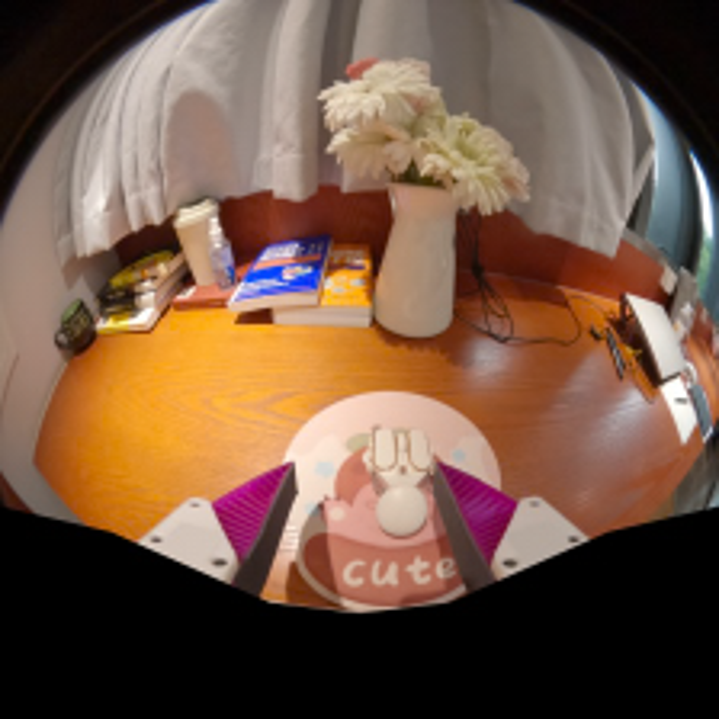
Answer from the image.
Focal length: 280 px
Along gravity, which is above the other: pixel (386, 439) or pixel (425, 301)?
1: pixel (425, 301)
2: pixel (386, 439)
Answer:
1
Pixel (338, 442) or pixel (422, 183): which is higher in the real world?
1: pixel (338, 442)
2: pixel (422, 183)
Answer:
2
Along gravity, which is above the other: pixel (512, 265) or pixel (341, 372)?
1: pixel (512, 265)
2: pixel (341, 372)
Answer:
1
